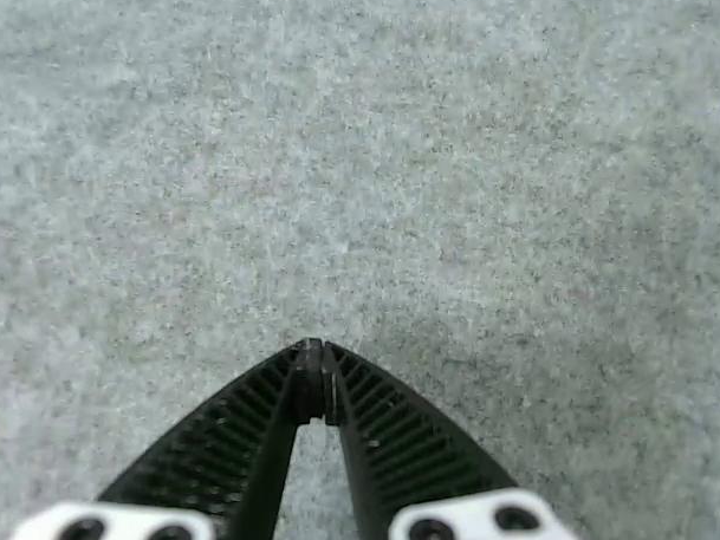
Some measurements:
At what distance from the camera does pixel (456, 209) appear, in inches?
about 6.8in

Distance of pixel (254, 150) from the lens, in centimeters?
about 17.8cm

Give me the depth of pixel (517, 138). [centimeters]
about 18.1cm

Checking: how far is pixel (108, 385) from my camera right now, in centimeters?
about 15.2cm

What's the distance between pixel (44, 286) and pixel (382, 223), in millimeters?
about 106mm

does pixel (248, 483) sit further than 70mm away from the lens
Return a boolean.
true

